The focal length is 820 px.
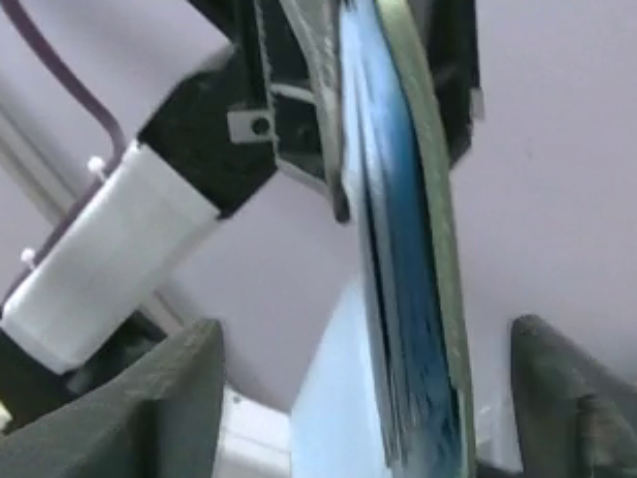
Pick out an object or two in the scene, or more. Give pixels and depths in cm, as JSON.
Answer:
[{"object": "holder", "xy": [422, 359], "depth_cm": 15.0}]

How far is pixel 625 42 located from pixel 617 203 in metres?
0.14

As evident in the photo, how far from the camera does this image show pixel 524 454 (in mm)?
133

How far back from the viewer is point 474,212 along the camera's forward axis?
2.349 ft

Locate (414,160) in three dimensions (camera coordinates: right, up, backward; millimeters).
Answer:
(17, 14, -145)

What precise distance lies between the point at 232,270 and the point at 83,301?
13.23 inches

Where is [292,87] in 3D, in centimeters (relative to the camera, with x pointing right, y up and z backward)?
(-0.7, 4.3, -23.2)

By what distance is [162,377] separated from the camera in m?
0.11

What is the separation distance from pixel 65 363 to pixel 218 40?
317mm

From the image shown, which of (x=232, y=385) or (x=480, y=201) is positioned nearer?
(x=480, y=201)

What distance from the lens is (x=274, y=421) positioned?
50.5 cm

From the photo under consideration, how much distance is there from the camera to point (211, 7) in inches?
12.92

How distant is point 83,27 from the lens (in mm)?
697

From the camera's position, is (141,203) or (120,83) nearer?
(141,203)

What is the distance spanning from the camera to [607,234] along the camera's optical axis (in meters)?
0.70

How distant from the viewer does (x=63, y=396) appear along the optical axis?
1.569ft

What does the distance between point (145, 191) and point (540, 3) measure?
0.39 meters

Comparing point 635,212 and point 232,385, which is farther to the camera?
point 232,385
